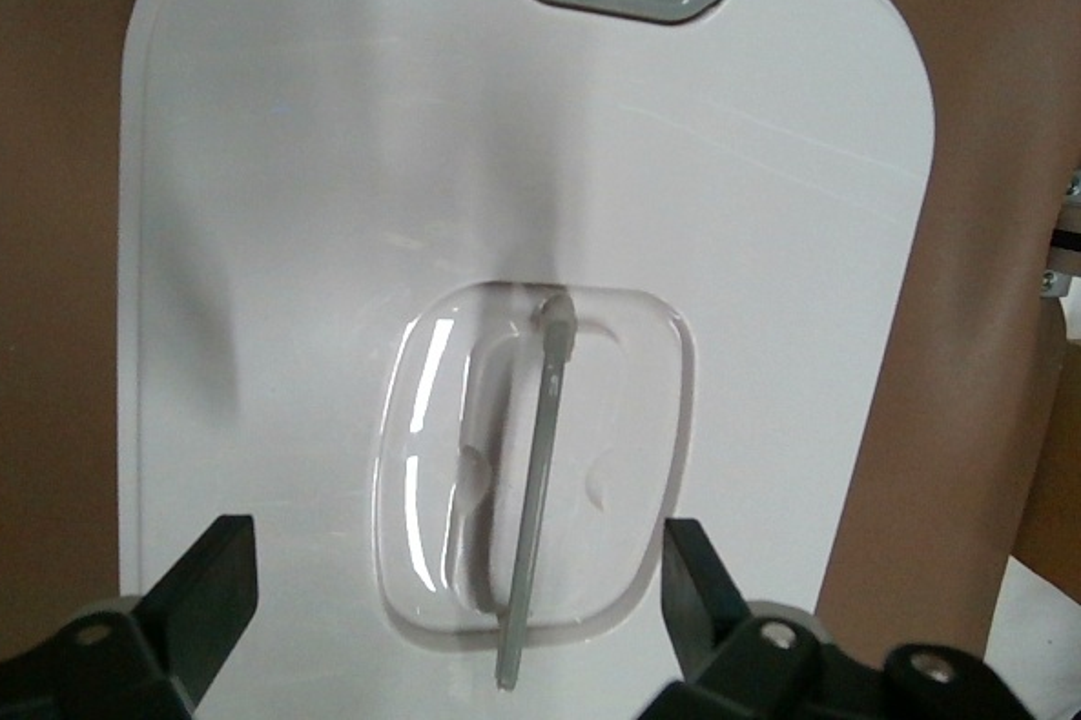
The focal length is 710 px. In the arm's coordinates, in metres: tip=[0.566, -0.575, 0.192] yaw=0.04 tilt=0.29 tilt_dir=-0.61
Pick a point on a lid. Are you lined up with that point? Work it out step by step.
Lid: pixel (385, 154)
Going straight down, the gripper lands at: (430, 459)
Offset right in the picture ≈ -0.008 m
Offset up in the picture ≈ 0.089 m
Picture right, in the arm's axes = (cos(yaw), sin(yaw)) = (cos(0.04), sin(0.04)) = (0.999, 0.040)
Picture up, in the arm's axes = (-sin(yaw), cos(yaw)) = (-0.040, 0.999)
Move = offset right · picture right + offset up · picture up = -0.008 · (0.999, 0.040) + 0.089 · (-0.040, 0.999) = (-0.012, 0.089) m
New position = tip + move = (0.566, -0.575) + (-0.012, 0.089) = (0.554, -0.486) m
Distance to move = √((-0.012)² + 0.089²) = 0.090 m
Lined up (within 0.02 m)? 0.090 ≥ 0.02, so no
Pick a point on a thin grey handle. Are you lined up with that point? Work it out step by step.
Thin grey handle: pixel (556, 318)
Going straight down, the gripper lands at: (430, 459)
Offset right in the picture ≈ 0.037 m
Offset up in the picture ≈ 0.043 m
Picture right, in the arm's axes = (cos(yaw), sin(yaw)) = (cos(0.04), sin(0.04)) = (0.999, 0.040)
Picture up, in the arm's axes = (-sin(yaw), cos(yaw)) = (-0.040, 0.999)
Move = offset right · picture right + offset up · picture up = 0.037 · (0.999, 0.040) + 0.043 · (-0.040, 0.999) = (0.035, 0.044) m
New position = tip + move = (0.566, -0.575) + (0.035, 0.044) = (0.601, -0.531) m
Distance to move = √(0.035² + 0.044²) = 0.056 m
Lined up (within 0.02 m)? 0.056 ≥ 0.02, so no
